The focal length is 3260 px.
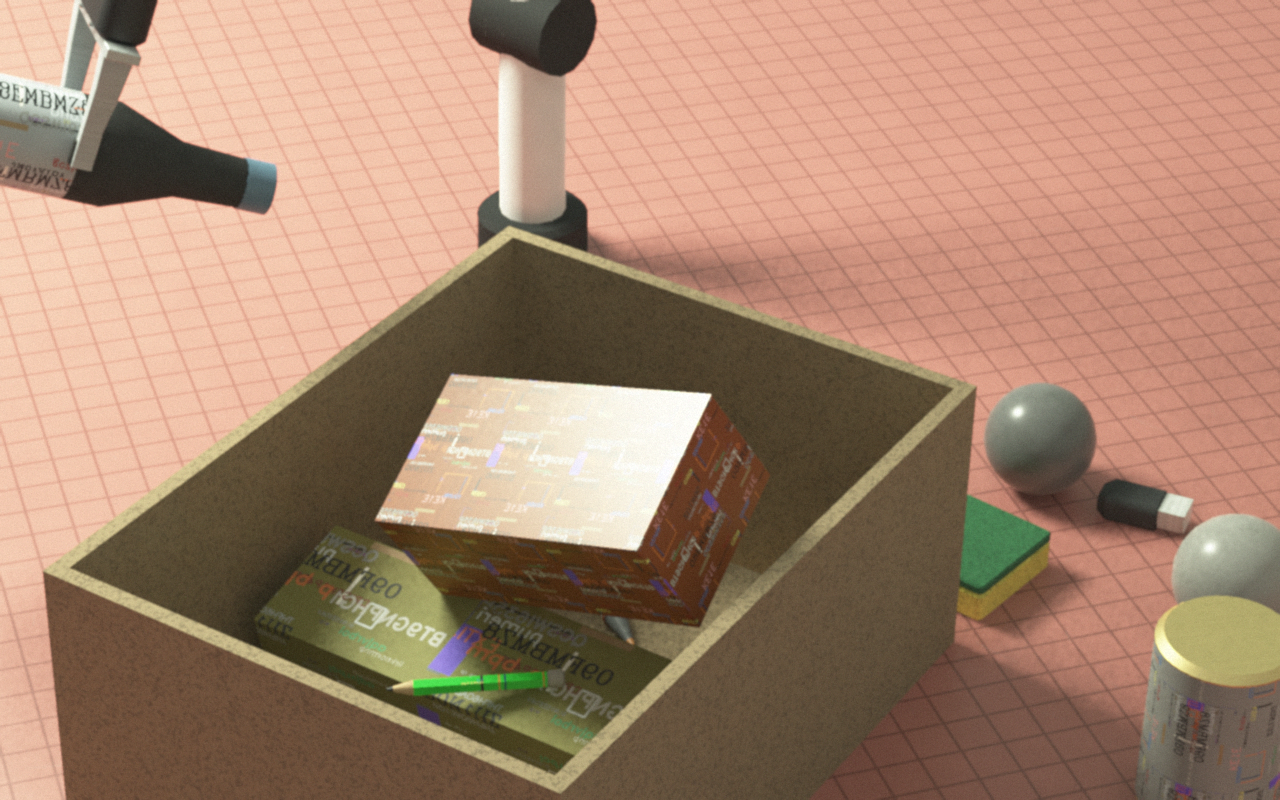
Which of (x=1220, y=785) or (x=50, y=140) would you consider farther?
(x=50, y=140)

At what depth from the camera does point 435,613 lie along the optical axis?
5.544 feet

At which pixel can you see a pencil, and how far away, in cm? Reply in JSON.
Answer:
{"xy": [482, 683], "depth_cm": 163.5}

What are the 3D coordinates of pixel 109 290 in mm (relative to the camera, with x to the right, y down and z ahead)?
(-345, -71, 2118)

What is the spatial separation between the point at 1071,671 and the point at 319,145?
748 mm

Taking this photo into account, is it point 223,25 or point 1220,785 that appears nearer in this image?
point 1220,785

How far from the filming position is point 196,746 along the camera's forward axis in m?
1.572

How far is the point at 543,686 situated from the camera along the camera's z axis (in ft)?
5.378

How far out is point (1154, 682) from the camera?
1656 mm

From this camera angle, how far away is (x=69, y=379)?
2.028 metres

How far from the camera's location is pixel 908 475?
168.3 centimetres

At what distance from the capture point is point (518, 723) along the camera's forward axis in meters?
1.631

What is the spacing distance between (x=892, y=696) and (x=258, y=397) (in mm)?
478

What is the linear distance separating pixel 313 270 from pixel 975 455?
18.34 inches

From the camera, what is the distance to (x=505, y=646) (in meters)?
1.668

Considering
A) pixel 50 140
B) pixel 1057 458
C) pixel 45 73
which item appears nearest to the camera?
pixel 50 140

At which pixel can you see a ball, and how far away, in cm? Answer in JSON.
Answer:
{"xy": [1230, 561], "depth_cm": 178.2}

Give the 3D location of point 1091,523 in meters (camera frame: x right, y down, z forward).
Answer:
(0.266, 0.073, 1.919)

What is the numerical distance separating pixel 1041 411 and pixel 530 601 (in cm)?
39.2
